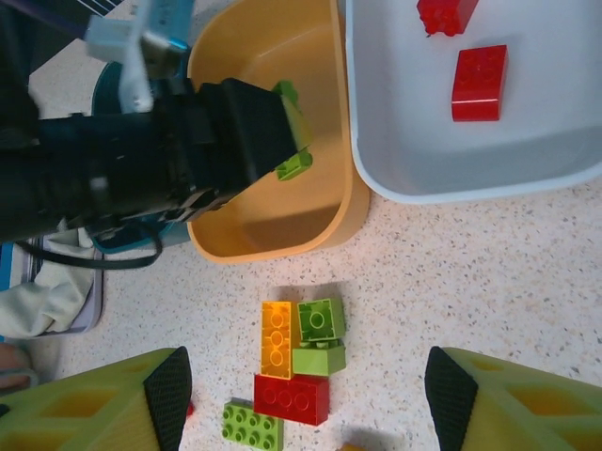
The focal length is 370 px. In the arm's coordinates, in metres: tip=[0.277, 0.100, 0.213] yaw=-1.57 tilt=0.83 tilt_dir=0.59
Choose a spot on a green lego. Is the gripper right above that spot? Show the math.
Green lego: at (254, 429)
Spot straight below the gripper: (454, 324)
Offset right in the picture ≈ -0.176 m
Offset up in the picture ≈ -0.096 m
Picture right, in the arm's axes = (cos(yaw), sin(yaw)) = (cos(-1.57), sin(-1.57)) = (0.001, -1.000)
Picture up, in the arm's axes = (-sin(yaw), cos(yaw)) = (1.000, 0.001)
Move = offset right × picture right + offset up × picture up = -0.176 × (0.001, -1.000) + (-0.096) × (1.000, 0.001) = (-0.096, 0.176) m
New position = tip + move = (0.277, 0.100) + (-0.096, 0.176) = (0.181, 0.276) m
Distance to move = √((-0.096)² + 0.176²) = 0.200 m
Lined up (within 0.02 m)? 0.200 ≥ 0.02, so no
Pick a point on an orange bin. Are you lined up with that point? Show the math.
Orange bin: at (261, 42)
Spot straight below the gripper: (454, 324)
Offset right in the picture ≈ -0.160 m
Offset up in the picture ≈ 0.280 m
Picture right, in the arm's axes = (cos(yaw), sin(yaw)) = (cos(-1.57), sin(-1.57)) = (0.001, -1.000)
Picture up, in the arm's axes = (-sin(yaw), cos(yaw)) = (1.000, 0.001)
Move = offset right × picture right + offset up × picture up = -0.160 × (0.001, -1.000) + 0.280 × (1.000, 0.001) = (0.280, 0.160) m
New position = tip + move = (0.277, 0.100) + (0.280, 0.160) = (0.557, 0.260) m
Distance to move = √(0.280² + 0.160²) = 0.322 m
Lined up (within 0.02 m)? 0.322 ≥ 0.02, so no
